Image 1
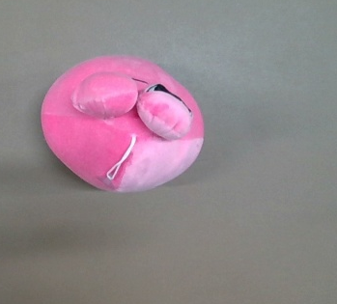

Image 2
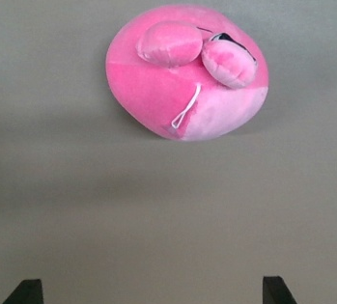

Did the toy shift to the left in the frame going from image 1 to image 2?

no

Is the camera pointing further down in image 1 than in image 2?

no

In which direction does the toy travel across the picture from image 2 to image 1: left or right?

left

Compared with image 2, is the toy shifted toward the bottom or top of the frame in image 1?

bottom

